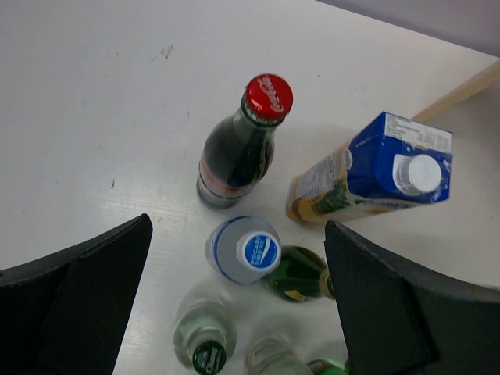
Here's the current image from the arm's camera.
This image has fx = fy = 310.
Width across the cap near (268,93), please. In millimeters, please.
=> The true width of the cap near (268,93) is 27 mm.
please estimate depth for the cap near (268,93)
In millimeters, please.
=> The z-distance from the camera to the cap near (268,93) is 166 mm.
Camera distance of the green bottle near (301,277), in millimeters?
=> The range from the camera to the green bottle near (301,277) is 309 mm.
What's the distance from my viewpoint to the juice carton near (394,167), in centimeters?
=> The juice carton near (394,167) sits 23.9 cm from the camera.
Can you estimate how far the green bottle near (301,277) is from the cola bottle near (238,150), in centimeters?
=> The direct distance between the cola bottle near (238,150) and the green bottle near (301,277) works out to 15.8 cm.
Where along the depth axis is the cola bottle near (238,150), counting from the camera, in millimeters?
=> The distance between the lens and the cola bottle near (238,150) is 223 mm.
